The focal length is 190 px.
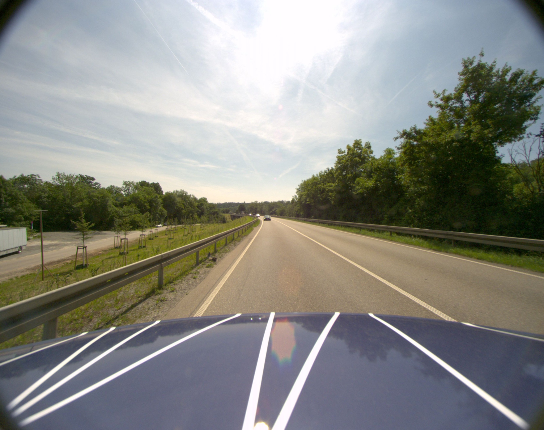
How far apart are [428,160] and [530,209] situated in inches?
166

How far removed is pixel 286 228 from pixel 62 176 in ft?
250

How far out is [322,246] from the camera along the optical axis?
31.9ft

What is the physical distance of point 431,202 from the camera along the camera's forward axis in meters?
12.6

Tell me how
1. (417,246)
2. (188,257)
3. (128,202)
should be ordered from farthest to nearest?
(128,202)
(417,246)
(188,257)

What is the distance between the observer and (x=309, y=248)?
30.0 feet

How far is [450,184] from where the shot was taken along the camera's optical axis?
399 inches

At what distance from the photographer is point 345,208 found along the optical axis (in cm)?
2512

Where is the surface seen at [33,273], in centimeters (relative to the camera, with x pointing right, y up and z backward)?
(-2006, -474, -1599)

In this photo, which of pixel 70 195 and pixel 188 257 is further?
pixel 70 195

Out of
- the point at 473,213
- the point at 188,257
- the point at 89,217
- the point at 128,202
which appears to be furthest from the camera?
the point at 128,202

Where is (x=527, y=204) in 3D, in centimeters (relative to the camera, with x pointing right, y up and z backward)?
(1053, 53, -792)

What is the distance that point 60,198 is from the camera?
59.2m

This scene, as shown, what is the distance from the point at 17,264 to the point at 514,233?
119 feet

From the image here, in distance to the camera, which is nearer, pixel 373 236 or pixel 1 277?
pixel 373 236

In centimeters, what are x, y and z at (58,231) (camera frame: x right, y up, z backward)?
(-5913, -408, -5263)

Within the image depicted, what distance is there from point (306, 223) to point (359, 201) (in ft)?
35.3

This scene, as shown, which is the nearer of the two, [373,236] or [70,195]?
[373,236]

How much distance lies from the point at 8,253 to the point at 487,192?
42630 millimetres

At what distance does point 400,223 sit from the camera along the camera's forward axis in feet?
50.0

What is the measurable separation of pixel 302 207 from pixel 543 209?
52816 mm

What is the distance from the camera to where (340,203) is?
1063 inches

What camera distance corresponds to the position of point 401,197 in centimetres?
1584
